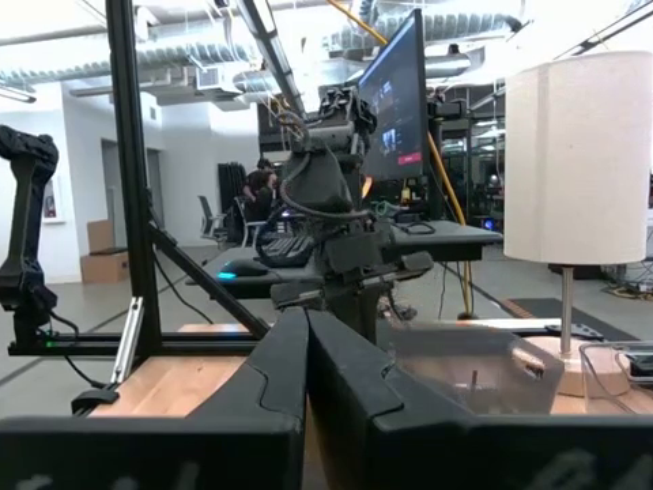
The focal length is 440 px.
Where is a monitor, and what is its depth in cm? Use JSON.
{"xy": [393, 79], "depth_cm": 116.2}
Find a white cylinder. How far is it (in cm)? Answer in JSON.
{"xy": [580, 100], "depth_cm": 50.0}
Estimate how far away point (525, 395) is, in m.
0.56
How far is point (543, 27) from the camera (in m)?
4.17
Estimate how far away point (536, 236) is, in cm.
55.7
